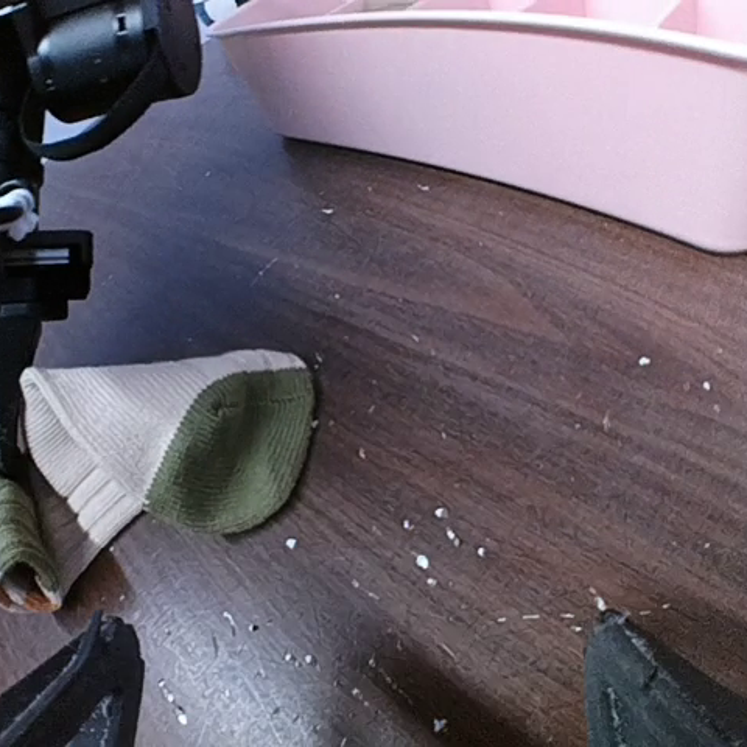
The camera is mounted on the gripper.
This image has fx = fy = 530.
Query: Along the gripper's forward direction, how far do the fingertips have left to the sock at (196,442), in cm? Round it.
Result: Around 7 centimetres.
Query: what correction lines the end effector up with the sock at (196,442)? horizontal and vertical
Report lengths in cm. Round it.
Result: Left by 5 centimetres; up by 1 centimetre.
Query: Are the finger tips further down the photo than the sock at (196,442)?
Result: Yes.
